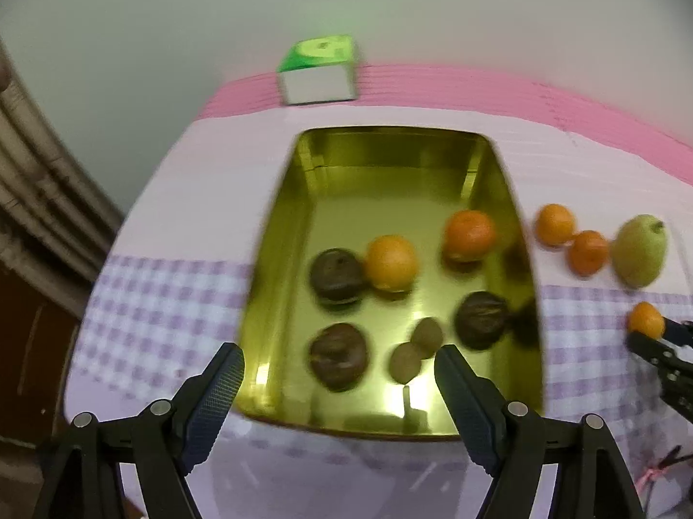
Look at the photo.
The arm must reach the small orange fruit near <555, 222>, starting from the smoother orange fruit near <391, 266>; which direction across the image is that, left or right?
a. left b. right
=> b.
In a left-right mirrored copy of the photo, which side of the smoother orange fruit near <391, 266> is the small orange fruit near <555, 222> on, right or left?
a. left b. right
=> a.
